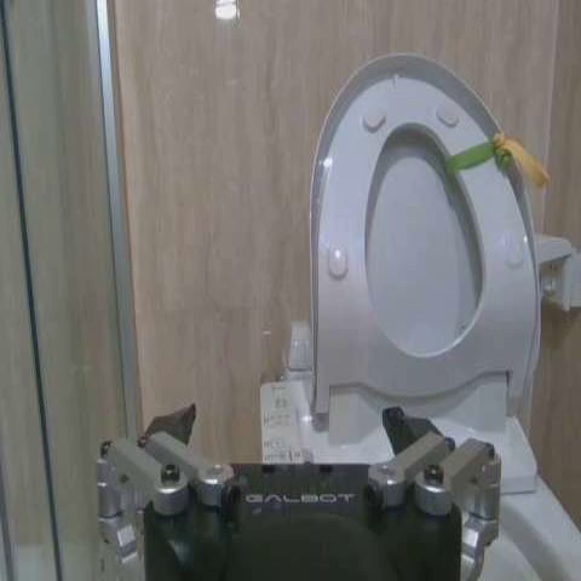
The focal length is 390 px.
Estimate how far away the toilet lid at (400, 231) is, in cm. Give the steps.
Actual size: about 36.1 cm
Opposite edges: (311, 234), (531, 228)
Size in pixels = sqrt((531 - 311)^2 + (234 - 228)^2) = 220 px
Distance from the camera = focal length * actual size / size in pixels = 390 * 36.1 / 220 = 64.0 cm
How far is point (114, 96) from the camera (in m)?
0.867
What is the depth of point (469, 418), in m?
0.687
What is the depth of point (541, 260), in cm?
86.8
